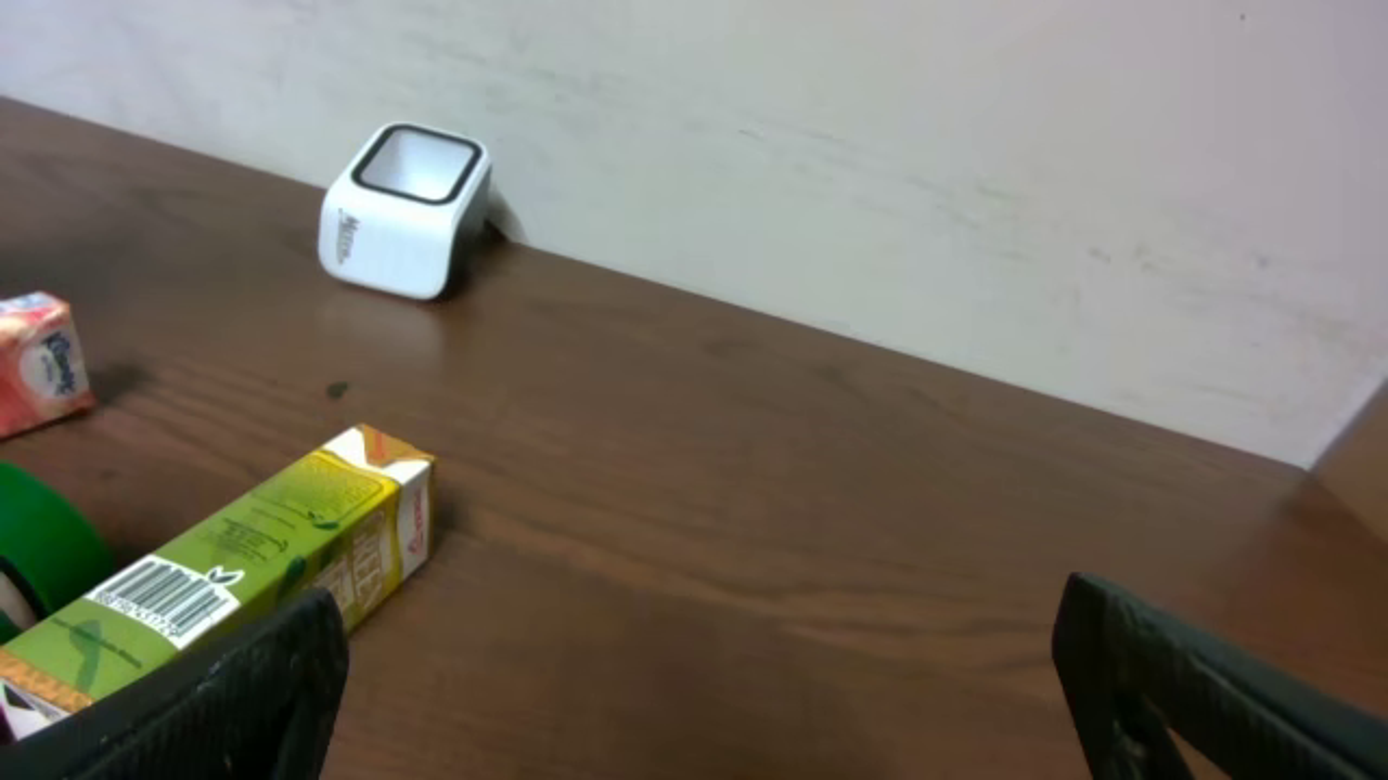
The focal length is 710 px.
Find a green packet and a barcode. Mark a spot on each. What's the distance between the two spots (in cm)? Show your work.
Green packet: pixel (330, 529), depth ≈ 23.1 cm
Barcode: pixel (161, 594), depth ≈ 19.6 cm
Offset in the image plane ≈ 3.2 cm
Depth offset = 23.1 - 19.6 = 3.5 cm
Distance = √(offset in the image plane² + depth offset²) = √(3.2² + 3.5²) = 4.7 cm
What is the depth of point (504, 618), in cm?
28.7
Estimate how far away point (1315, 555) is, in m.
0.509
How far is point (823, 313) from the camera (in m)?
0.623
